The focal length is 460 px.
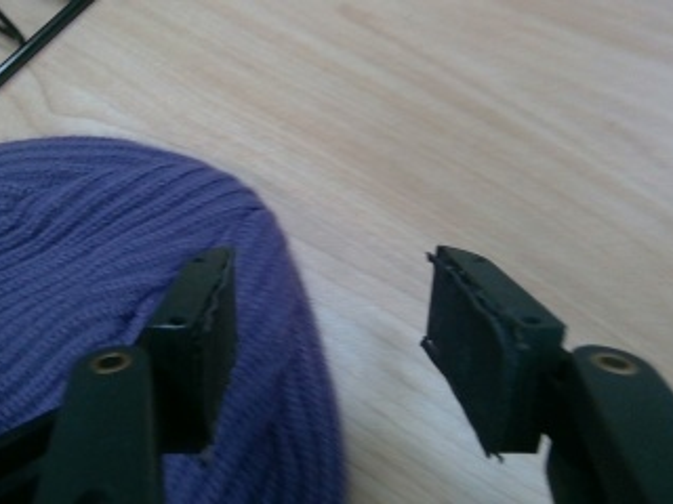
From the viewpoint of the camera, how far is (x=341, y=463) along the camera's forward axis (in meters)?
0.121

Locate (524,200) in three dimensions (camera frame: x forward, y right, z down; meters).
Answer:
(0.166, 0.065, -0.018)

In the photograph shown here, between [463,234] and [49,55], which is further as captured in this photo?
[49,55]

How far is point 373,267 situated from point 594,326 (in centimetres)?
7.1

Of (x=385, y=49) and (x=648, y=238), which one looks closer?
(x=648, y=238)

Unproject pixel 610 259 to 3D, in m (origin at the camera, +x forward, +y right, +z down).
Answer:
(0.159, 0.090, 0.002)

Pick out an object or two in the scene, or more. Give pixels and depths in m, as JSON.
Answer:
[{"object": "beanie", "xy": [9, 274], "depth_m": 0.124}]

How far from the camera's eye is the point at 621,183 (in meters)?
0.169

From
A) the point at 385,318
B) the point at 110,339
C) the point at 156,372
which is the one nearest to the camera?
the point at 156,372

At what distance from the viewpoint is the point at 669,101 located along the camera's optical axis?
0.182 m

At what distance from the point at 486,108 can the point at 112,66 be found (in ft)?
0.497

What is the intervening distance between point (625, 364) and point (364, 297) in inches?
3.48

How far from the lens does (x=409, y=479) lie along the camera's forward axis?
13.3cm

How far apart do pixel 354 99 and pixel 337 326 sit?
0.292 ft

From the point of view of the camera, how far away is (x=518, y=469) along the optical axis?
136 mm

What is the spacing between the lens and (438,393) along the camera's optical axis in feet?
0.466

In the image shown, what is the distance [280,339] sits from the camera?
0.383 ft

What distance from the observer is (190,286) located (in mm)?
82
